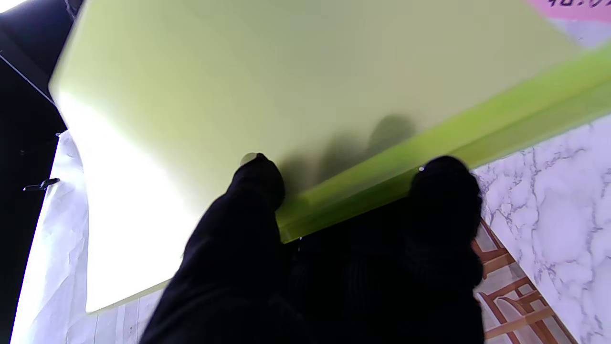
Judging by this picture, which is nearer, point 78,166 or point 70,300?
point 70,300

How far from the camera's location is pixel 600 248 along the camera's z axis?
0.25 metres

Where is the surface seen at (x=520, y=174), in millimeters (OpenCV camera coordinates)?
(277, -10, 325)

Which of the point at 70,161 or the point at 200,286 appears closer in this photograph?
the point at 200,286

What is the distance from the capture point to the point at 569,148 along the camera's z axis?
0.828 feet

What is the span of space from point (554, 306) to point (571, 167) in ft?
0.67

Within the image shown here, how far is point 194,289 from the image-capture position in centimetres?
6.1

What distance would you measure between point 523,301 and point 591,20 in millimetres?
449

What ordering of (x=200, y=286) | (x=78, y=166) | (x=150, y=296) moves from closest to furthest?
(x=200, y=286) < (x=150, y=296) < (x=78, y=166)

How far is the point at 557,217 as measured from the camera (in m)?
0.29

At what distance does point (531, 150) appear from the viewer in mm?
298

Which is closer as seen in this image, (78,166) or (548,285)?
(548,285)

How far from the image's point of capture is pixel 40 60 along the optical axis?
2679 mm

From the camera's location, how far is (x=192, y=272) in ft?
0.21

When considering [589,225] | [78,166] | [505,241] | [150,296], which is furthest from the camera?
[78,166]

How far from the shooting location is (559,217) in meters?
0.29

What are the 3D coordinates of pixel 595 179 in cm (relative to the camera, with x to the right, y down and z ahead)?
(27.5, -0.3, 23.8)

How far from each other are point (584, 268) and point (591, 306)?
0.05 metres

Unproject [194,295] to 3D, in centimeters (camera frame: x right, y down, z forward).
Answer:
(-2.4, 2.6, 6.0)

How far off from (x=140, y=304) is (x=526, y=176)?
2.393 ft

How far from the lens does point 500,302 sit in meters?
0.47

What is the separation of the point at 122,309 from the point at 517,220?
0.76m

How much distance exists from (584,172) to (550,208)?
2.63 inches
